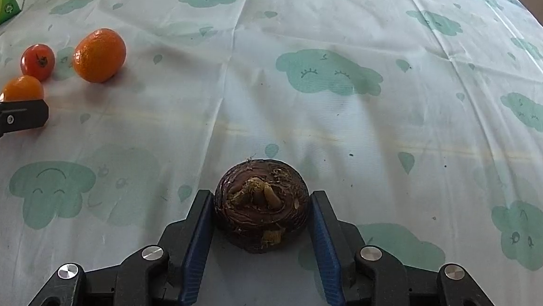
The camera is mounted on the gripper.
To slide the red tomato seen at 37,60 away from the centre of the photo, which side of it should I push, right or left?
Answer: right
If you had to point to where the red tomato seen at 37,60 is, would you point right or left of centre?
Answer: left
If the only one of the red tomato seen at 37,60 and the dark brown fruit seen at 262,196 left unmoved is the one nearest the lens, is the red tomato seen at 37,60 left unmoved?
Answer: no
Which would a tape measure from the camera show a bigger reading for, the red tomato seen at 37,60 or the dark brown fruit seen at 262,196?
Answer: the red tomato
